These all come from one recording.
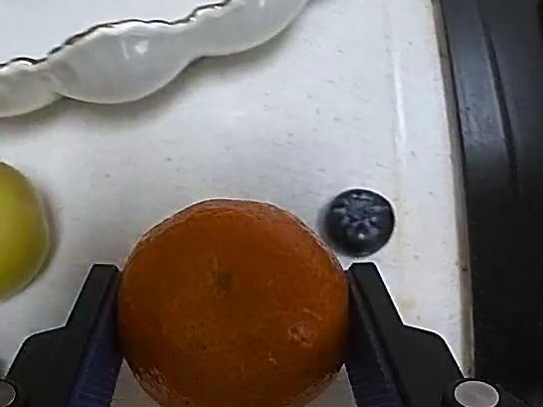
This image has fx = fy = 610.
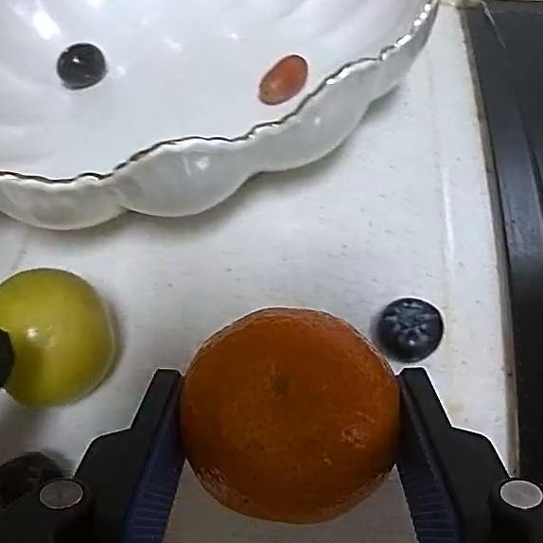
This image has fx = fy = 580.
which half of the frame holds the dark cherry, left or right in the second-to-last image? right
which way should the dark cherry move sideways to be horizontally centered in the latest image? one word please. left
